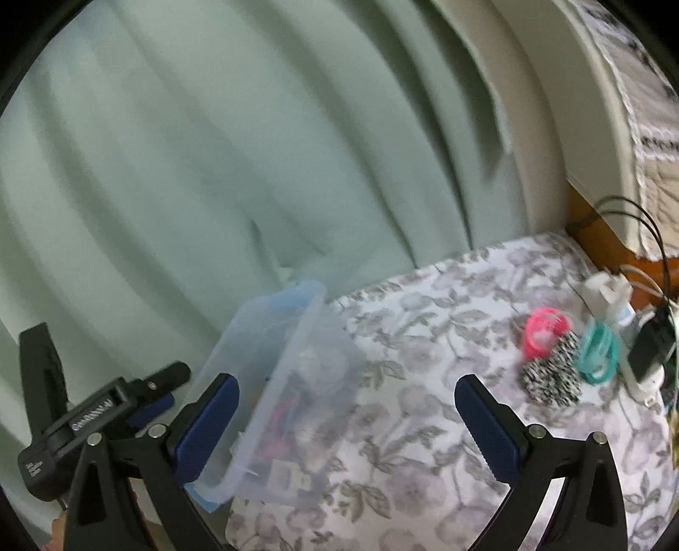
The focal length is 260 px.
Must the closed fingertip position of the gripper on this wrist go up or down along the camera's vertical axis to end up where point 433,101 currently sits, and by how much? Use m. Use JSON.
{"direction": "up", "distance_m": 0.296}

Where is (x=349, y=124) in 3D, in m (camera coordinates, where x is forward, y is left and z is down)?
(0.313, -0.007, -0.248)

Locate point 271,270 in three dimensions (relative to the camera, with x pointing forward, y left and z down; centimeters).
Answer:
(58.3, 16.8, -6.4)

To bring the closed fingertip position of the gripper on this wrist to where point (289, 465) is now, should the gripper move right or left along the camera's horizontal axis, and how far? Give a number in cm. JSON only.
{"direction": "left", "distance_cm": 6.6}

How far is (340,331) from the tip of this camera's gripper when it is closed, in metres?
0.24

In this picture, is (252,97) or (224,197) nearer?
(252,97)

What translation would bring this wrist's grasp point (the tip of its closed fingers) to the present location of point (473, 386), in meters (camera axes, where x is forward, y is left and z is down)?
(-0.040, -0.049, -0.002)

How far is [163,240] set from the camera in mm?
423

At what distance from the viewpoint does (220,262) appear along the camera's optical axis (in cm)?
48.3

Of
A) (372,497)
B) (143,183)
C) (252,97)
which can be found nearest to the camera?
(372,497)

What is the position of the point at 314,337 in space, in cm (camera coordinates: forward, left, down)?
(31.1, 3.6, 4.7)

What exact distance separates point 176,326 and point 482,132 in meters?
0.61

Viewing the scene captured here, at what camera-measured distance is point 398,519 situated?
21.0 cm

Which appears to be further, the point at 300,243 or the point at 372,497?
the point at 300,243

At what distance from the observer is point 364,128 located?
29.8 cm

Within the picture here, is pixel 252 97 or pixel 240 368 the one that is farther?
pixel 240 368

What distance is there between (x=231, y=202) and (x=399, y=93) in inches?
14.62

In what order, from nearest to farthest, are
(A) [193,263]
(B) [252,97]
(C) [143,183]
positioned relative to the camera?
(B) [252,97] → (C) [143,183] → (A) [193,263]

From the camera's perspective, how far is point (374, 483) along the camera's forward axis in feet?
0.86

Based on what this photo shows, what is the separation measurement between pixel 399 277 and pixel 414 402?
260mm

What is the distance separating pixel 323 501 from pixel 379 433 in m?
0.13

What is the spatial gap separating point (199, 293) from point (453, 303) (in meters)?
0.51

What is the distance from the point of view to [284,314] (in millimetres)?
428

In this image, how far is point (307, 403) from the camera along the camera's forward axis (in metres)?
0.29

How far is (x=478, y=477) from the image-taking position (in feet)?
0.66

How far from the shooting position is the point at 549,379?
20.8 cm

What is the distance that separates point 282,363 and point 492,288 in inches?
13.11
